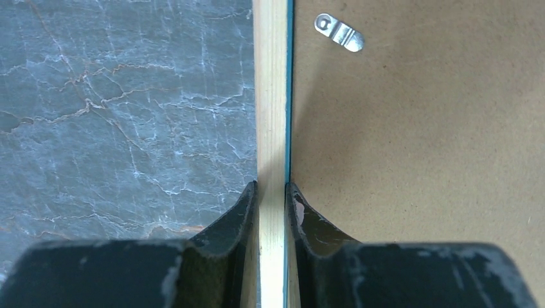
What's the depth to the wood strip located at 270,96 (m)?
Answer:
From the lens, the wood strip located at 270,96 is about 0.145m away.
What's the distance from my viewpoint to the spot at 263,58 (m)?
Answer:
The spot at 263,58 is at a depth of 0.139m.
Which sits closer to the camera, the spot at 142,153 or the spot at 353,190, in this frame?
Answer:
The nearer to the camera, of the spot at 142,153 and the spot at 353,190, is the spot at 353,190.
